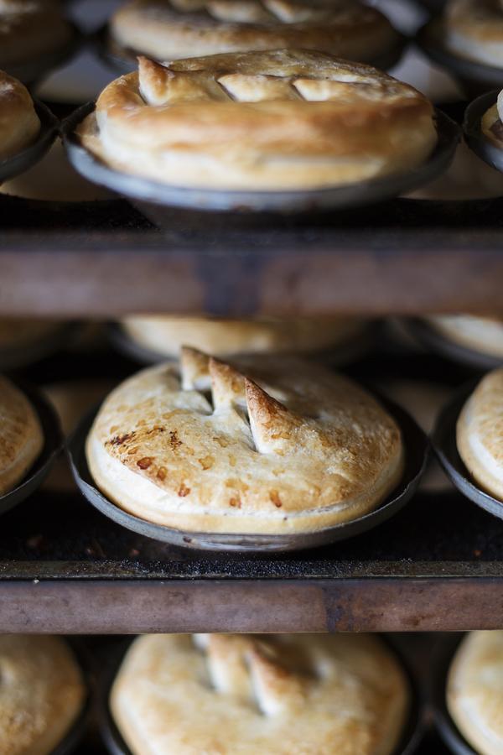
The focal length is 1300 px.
Which has the larger depth value, the pie tin at x=253, y=200 or the flaky pastry top at x=245, y=446?
=> the flaky pastry top
From end to end, how long is the baked pie crust at x=261, y=122?
=> 119mm
Actual length of the flaky pastry top at x=245, y=446, please.
=> 120mm
I need the length of the pie tin at x=253, y=200.
=> 121mm
Kindly provide the distance between the flaky pastry top at x=245, y=446 and the pie tin at x=253, y=200.
=> 109mm
